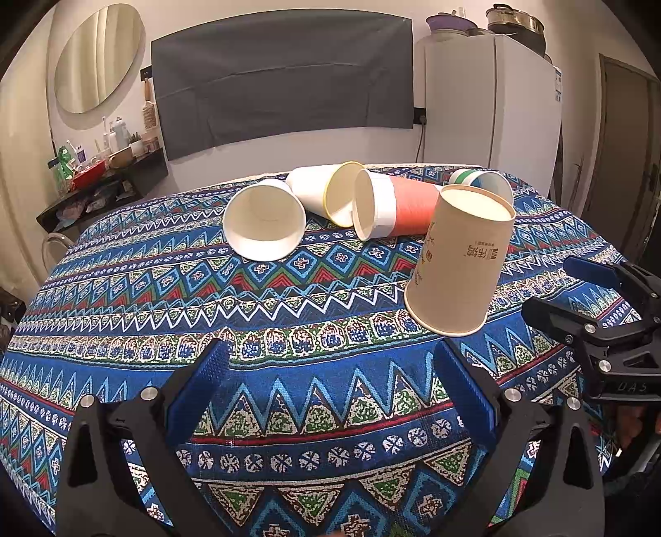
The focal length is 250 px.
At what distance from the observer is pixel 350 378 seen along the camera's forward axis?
141mm

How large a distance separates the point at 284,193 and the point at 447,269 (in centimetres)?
14.5

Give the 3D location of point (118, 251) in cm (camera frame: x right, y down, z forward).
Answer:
(-30.9, -2.6, 27.9)

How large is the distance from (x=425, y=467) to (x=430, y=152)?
50.93 inches

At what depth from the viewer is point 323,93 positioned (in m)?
0.894

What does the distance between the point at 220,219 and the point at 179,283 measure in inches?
5.28

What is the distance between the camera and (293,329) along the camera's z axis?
17.4 cm

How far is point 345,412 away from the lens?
0.124 meters

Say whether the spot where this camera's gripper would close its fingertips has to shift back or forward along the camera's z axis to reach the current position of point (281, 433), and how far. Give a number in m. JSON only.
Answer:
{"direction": "back", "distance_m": 0.018}

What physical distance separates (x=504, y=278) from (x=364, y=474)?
0.209 metres

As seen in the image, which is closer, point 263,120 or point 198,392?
point 198,392

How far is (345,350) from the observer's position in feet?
0.516

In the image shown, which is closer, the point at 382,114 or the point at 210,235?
the point at 210,235

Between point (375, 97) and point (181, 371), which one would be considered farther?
point (375, 97)

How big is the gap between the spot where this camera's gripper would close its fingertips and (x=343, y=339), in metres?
0.038

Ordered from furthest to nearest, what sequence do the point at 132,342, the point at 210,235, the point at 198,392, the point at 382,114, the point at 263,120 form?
1. the point at 382,114
2. the point at 263,120
3. the point at 210,235
4. the point at 132,342
5. the point at 198,392

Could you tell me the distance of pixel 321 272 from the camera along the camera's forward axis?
0.222 metres

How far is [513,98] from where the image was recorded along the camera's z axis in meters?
0.543

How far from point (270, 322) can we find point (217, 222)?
201mm

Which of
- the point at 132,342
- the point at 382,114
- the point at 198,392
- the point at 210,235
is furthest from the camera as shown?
the point at 382,114

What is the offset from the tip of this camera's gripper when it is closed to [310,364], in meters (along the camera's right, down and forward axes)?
(-0.011, 0.025, 0.020)

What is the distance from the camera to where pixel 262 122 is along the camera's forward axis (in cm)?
91.3

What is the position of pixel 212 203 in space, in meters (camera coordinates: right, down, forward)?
(-0.189, -0.108, 0.376)

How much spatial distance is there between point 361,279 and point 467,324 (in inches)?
3.76

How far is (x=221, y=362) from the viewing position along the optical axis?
4.03 inches

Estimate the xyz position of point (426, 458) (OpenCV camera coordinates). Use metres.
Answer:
(0.050, 0.097, 0.097)

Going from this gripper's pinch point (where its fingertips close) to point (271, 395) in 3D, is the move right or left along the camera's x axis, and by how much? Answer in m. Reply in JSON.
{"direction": "left", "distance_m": 0.033}
